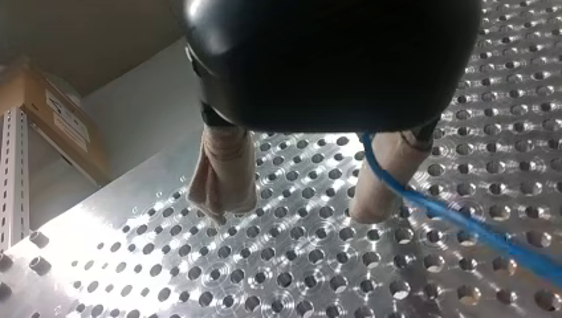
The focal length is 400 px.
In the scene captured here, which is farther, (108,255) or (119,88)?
(119,88)

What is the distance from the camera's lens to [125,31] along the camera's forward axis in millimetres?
2113

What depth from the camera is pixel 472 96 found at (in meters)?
0.246

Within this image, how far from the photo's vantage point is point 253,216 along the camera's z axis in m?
0.242

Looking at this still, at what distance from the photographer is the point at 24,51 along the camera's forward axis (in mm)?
1893

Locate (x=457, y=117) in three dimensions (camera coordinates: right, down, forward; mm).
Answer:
(102, -32, 240)

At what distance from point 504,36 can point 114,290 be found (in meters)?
0.299

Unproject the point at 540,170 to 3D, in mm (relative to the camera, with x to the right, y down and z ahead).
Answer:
(124, -1, 197)

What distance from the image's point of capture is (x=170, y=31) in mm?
2239

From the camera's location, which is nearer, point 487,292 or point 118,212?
point 487,292

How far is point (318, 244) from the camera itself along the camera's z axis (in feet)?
0.699

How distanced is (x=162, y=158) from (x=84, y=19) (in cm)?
202.9

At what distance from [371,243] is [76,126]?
1567 mm

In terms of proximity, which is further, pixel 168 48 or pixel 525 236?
pixel 168 48

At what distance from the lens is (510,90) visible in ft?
0.781

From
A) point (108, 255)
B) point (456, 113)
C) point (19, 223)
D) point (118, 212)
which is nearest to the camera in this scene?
point (456, 113)

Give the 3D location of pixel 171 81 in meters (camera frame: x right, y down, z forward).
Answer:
(-0.548, -0.433, 1.942)

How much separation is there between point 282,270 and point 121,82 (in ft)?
7.155

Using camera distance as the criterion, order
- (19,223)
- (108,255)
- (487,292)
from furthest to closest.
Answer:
1. (19,223)
2. (108,255)
3. (487,292)

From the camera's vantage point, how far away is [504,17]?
28.6cm

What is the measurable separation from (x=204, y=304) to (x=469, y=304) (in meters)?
0.128

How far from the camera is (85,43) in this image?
2033 mm

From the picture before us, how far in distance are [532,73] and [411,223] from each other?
0.412ft
